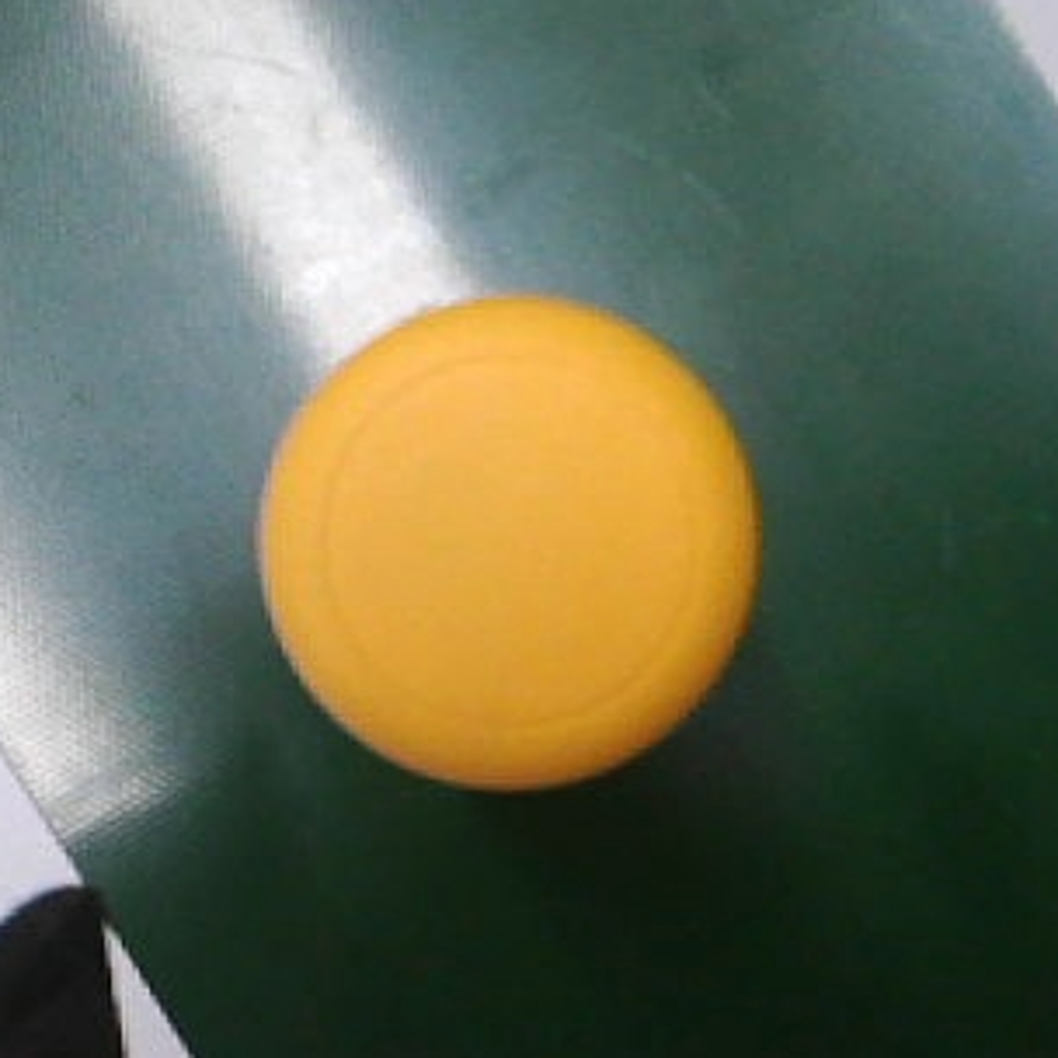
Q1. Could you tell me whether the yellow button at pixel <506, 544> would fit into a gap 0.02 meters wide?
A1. No

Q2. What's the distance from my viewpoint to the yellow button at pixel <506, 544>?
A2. 0.120 meters

